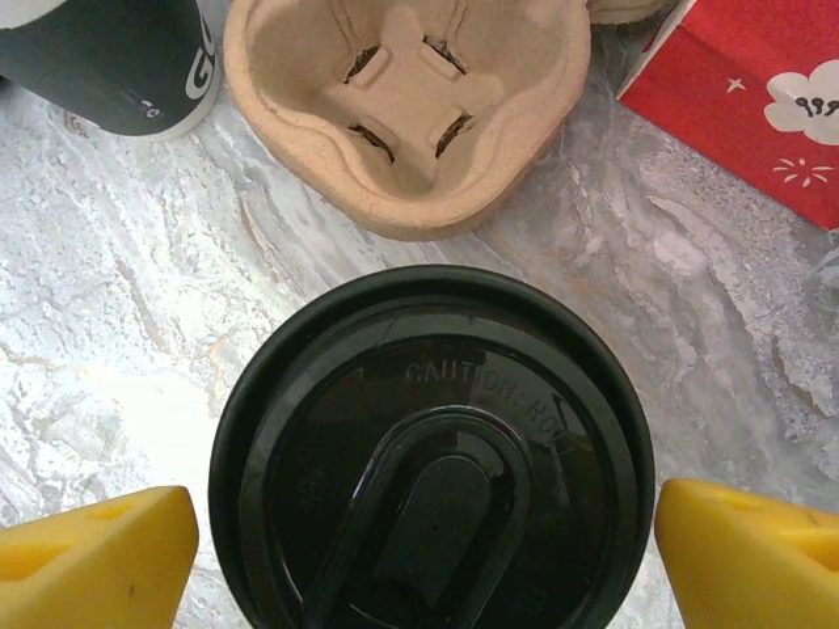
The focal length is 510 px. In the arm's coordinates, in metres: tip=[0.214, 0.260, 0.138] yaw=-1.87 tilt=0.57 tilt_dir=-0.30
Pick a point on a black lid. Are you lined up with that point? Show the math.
Black lid: at (433, 452)
Where the gripper would land: (427, 508)
Gap right in the image ≈ 0.001 m
Gap up in the image ≈ 0.010 m
Image right, in the arm's axes = (cos(yaw), sin(yaw)) = (cos(-1.87), sin(-1.87)) = (-0.295, -0.956)
Image up, in the arm's axes = (-sin(yaw), cos(yaw)) = (0.956, -0.295)
Move = gap right * image right + gap up * image up = 0.001 * (-0.295, -0.956) + 0.010 * (0.956, -0.295) = (0.009, -0.004) m
Goal = tip + move = (0.214, 0.260) + (0.009, -0.004) = (0.223, 0.256) m
Distance to move = sqrt(0.009^2 + (-0.004)^2) = 0.010 m
Lined up (within 0.02 m)? 0.010 < 0.02, so yes
